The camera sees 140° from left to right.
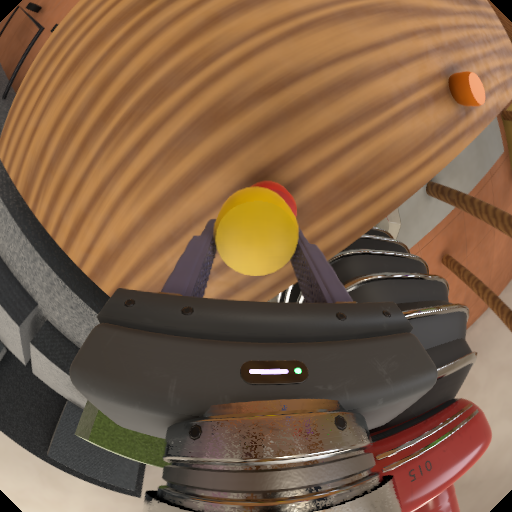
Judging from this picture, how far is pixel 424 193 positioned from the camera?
687 mm

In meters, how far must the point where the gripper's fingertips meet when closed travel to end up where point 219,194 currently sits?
0.101

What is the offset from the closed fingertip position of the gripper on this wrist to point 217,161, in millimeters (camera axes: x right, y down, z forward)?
(-48, -101, 44)

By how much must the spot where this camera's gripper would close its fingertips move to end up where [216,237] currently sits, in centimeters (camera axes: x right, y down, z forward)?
(-2.7, 0.9, -5.6)

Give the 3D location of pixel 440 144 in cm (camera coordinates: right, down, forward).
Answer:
(32.3, -19.5, 22.6)

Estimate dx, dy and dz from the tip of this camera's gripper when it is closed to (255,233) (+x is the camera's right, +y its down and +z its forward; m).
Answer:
(0.002, 0.007, -0.056)

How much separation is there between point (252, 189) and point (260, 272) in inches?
2.66

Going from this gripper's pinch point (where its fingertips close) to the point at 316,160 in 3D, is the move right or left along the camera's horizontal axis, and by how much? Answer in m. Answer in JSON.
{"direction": "right", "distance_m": 0.084}

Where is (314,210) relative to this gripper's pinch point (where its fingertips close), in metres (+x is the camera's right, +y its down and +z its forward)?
(0.087, -0.042, 0.081)

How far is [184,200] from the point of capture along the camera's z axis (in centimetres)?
27.4

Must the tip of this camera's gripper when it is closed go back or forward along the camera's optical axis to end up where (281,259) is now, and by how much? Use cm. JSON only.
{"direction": "back", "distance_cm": 4.5}

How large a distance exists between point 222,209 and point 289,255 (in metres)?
0.062

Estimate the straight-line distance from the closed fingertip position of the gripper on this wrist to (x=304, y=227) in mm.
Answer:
120

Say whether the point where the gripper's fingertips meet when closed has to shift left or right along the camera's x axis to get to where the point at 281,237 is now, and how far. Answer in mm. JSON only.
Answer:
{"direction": "right", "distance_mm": 21}

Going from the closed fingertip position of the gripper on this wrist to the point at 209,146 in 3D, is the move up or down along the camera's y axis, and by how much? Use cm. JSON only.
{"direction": "up", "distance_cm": 11.9}

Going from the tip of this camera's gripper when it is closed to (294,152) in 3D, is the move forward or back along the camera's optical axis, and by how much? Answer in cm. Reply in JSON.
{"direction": "forward", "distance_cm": 4.1}

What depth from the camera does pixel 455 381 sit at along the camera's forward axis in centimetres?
18.0

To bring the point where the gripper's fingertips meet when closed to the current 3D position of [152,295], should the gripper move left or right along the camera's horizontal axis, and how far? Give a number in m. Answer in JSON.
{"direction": "left", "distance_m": 0.039}

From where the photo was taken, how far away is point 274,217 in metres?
0.146

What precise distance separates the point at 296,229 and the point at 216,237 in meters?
0.059
